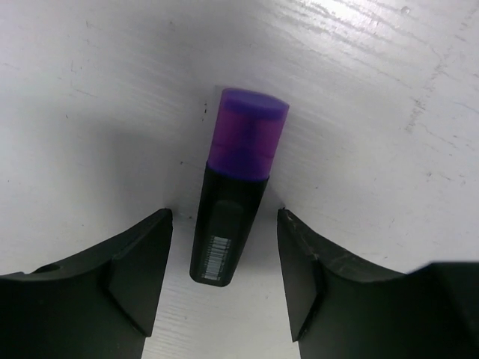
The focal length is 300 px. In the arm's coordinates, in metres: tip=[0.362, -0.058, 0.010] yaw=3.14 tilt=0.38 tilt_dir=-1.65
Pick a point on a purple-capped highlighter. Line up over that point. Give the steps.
Purple-capped highlighter: pixel (239, 186)
Where the gripper would land: (223, 215)
Gap right in the picture ≈ 0.007 m
Gap up in the picture ≈ 0.027 m
Picture right, in the arm's axes = (cos(yaw), sin(yaw)) = (cos(3.14), sin(3.14)) = (-1.000, 0.002)
Picture up, in the arm's axes = (-sin(yaw), cos(yaw)) = (-0.002, -1.000)
Move = gap right · picture right + gap up · picture up = 0.007 · (-1.000, 0.002) + 0.027 · (-0.002, -1.000) = (-0.007, -0.027) m
New position = tip + move = (0.362, -0.058) + (-0.007, -0.027) = (0.355, -0.085) m
Distance to move = √((-0.007)² + (-0.027)²) = 0.028 m
Lined up already (within 0.02 m)? 0.028 ≥ 0.02, so no
